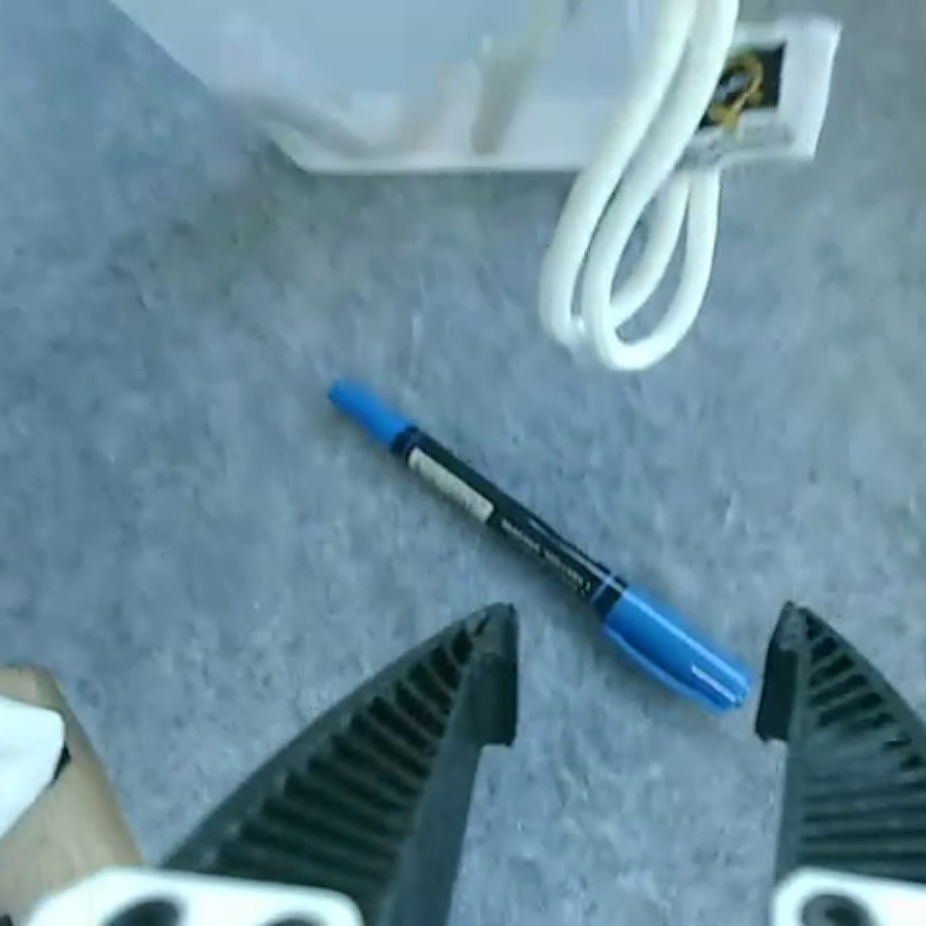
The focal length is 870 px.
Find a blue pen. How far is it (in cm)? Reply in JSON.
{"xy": [531, 539], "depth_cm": 22.4}
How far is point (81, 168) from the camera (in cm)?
27.3
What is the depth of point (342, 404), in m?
0.24
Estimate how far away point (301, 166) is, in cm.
27.6
